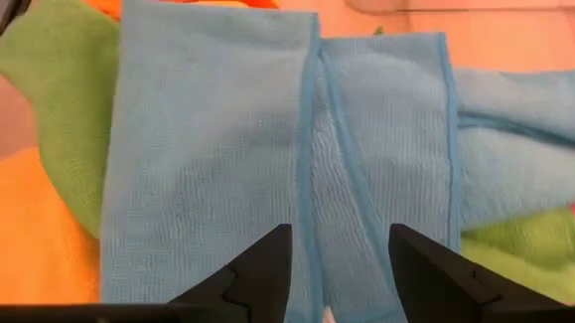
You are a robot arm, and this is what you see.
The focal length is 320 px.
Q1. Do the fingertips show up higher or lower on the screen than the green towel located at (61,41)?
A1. lower

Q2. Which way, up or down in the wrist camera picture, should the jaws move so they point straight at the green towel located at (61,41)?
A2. up

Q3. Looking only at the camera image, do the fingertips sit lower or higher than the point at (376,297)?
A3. higher

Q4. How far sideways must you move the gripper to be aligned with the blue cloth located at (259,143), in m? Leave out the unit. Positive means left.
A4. +0.035

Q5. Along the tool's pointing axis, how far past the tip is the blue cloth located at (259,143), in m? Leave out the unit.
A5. 0.044

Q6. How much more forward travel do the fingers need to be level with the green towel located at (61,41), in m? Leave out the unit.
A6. 0.092

